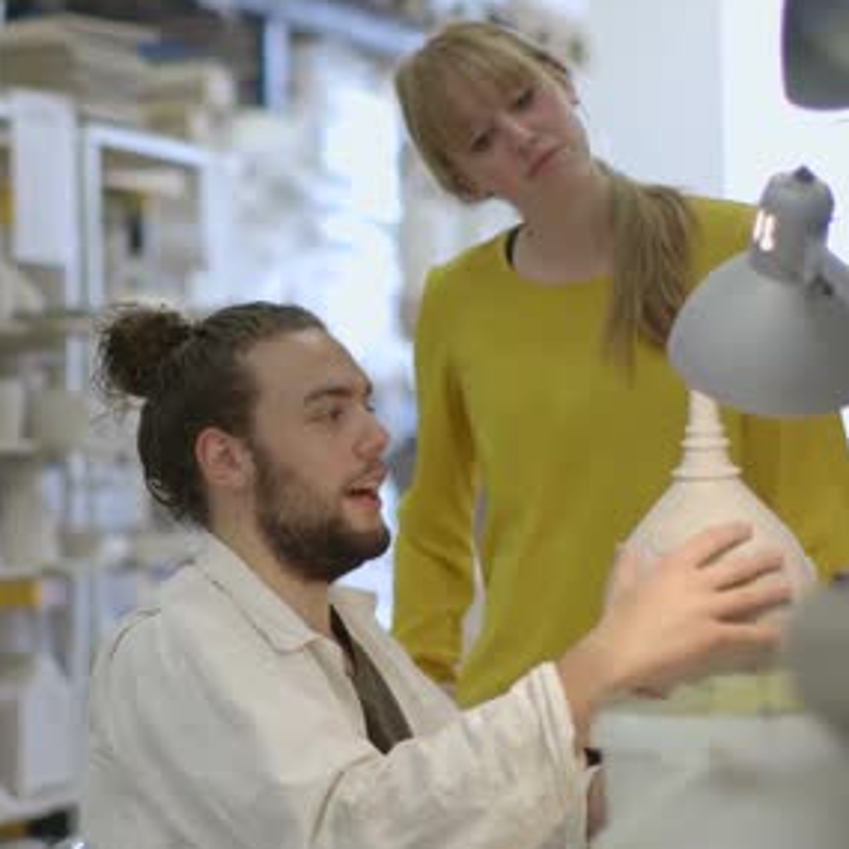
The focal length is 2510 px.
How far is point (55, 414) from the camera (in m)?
4.965
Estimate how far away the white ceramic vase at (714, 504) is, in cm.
171.6
